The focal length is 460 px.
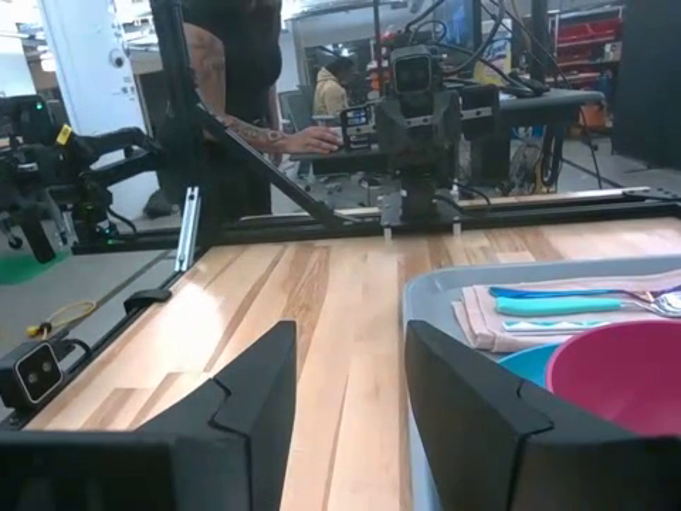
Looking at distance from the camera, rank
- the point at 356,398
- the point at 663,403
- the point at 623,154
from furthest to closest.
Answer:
the point at 623,154 > the point at 356,398 > the point at 663,403

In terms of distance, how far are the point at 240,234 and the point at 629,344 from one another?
2.053ft

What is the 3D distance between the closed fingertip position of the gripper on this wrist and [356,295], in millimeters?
445

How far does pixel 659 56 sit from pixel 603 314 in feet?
15.052

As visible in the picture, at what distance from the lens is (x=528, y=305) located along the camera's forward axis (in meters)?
0.454

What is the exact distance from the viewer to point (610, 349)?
0.276 meters

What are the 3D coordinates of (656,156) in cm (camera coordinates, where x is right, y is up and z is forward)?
(271.2, 85.1, 414.1)

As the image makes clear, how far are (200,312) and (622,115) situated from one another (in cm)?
492.0

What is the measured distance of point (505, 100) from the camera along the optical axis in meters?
1.284

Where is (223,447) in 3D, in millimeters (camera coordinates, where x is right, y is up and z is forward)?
(-12, -20, 47)

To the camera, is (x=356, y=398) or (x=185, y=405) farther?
(x=356, y=398)

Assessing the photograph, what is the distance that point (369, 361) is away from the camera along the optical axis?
0.421 metres

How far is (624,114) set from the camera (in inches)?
171.80

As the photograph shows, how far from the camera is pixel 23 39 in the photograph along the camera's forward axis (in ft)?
13.093

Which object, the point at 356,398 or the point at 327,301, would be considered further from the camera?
the point at 327,301

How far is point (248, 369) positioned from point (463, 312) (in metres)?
0.421

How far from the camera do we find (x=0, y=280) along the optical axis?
128.24 inches

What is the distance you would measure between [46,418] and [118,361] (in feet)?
0.295

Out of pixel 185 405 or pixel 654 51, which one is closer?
pixel 185 405

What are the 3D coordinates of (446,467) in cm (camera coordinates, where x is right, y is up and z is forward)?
(1.9, -3.8, 8.3)

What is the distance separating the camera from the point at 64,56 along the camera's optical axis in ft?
12.099

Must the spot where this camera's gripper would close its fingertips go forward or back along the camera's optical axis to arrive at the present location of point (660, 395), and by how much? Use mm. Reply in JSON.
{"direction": "forward", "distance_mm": 167}

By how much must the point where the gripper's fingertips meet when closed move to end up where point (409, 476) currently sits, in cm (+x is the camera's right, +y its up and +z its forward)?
(4.1, -12.2, 18.5)

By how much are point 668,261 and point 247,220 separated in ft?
2.041

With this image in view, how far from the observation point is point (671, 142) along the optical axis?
398.3 centimetres

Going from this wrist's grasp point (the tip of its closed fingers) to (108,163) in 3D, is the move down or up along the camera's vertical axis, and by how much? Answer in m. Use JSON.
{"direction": "up", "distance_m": 0.183}

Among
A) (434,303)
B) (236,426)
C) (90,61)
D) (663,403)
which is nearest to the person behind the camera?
(236,426)
